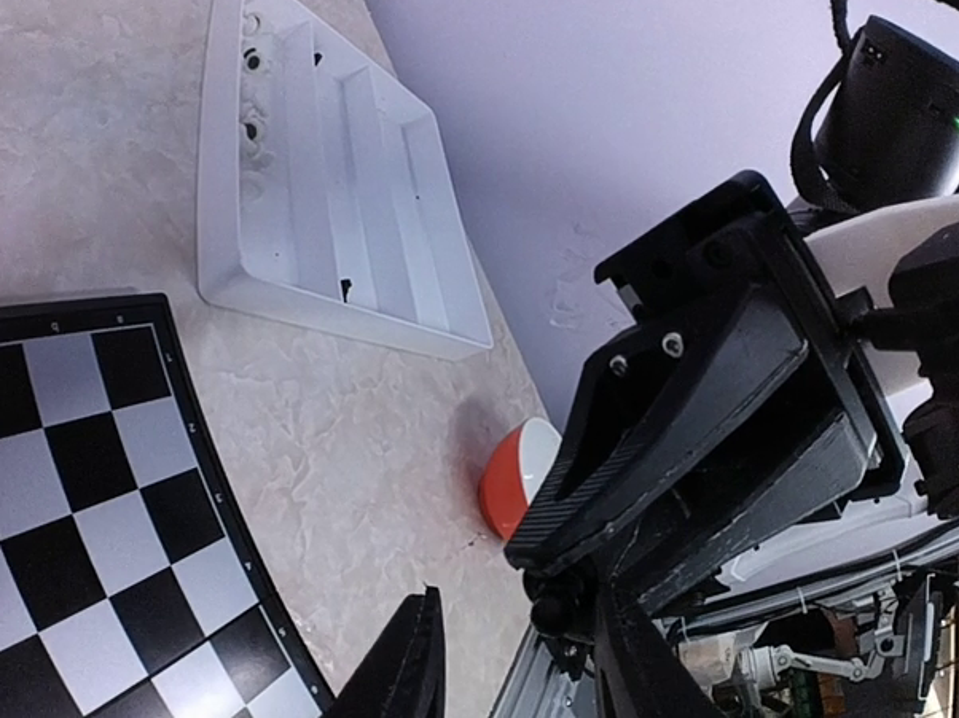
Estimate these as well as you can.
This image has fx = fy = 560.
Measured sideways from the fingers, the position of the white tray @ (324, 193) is 12.0 cm left.
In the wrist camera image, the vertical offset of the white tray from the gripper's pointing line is 2.0 cm up.
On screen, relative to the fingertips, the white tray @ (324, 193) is higher.
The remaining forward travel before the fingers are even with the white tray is 28.4 cm.
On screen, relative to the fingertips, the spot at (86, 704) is lower.
